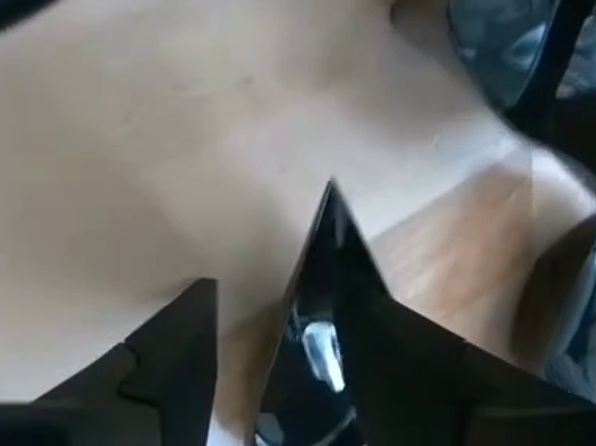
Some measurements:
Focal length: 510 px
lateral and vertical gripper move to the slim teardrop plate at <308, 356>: right 6 millimetres, then down 12 millimetres
